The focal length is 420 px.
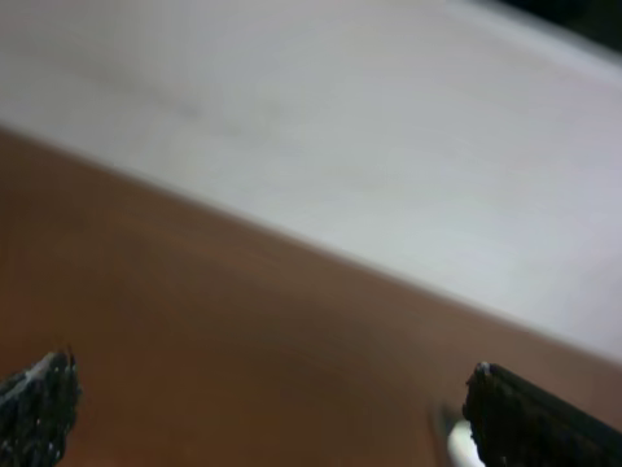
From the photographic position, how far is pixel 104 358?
32.8cm

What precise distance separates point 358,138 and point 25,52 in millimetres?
475

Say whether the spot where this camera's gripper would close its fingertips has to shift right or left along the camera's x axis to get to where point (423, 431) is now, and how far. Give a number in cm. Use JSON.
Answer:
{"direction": "right", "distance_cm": 11.5}

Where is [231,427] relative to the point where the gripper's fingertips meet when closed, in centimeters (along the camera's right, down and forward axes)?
(-5.5, 11.8, 23.1)

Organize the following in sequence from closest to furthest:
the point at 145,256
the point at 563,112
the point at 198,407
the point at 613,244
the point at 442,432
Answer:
the point at 198,407 < the point at 442,432 < the point at 145,256 < the point at 563,112 < the point at 613,244

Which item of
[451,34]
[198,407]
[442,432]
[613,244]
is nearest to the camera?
[198,407]

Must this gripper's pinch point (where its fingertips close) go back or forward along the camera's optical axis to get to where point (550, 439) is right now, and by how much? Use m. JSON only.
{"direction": "back", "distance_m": 0.018}

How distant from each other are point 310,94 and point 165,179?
24.9cm

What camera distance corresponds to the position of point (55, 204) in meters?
0.480

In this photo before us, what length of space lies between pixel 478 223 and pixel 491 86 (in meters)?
0.194

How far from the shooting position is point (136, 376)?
327 millimetres

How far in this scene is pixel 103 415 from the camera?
0.288 m

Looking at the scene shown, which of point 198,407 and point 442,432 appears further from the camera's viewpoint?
point 442,432

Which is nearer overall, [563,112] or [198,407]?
[198,407]

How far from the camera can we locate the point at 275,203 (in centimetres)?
63.5

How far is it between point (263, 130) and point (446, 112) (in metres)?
0.248

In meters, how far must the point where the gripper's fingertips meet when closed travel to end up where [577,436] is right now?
0.056

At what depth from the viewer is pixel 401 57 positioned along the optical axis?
548mm

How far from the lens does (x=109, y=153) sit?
0.606 m

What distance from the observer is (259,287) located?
19.92 inches

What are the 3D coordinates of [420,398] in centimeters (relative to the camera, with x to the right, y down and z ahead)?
(11.5, 17.5, 45.3)

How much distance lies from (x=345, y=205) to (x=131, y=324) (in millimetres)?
360

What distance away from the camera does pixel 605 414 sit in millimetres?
580

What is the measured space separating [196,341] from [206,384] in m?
0.050

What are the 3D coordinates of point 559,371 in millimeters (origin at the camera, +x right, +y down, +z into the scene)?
(359, 200, 632)

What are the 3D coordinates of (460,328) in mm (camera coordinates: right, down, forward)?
(215, 138, 623)

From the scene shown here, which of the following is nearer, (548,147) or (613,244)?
(548,147)
